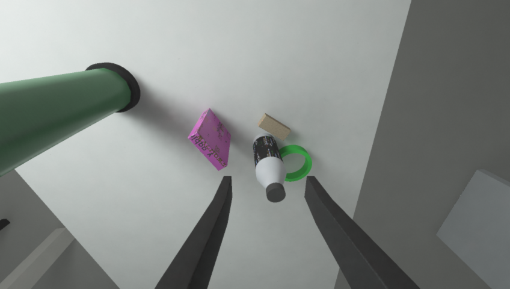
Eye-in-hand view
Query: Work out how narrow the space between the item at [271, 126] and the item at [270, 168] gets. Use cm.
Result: 0.7
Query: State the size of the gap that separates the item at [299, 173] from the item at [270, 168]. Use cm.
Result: 1.2
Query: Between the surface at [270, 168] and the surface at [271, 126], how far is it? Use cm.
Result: 11.9
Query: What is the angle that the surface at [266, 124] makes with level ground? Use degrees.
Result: 0
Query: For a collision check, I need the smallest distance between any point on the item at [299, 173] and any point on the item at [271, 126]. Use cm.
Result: 2.5
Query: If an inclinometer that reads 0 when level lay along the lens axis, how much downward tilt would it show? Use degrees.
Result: 61
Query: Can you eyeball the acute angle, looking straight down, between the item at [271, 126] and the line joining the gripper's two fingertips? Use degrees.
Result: 33
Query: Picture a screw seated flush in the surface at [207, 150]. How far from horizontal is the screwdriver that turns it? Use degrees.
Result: 89
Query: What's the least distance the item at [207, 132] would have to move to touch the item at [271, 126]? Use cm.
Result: 6.6
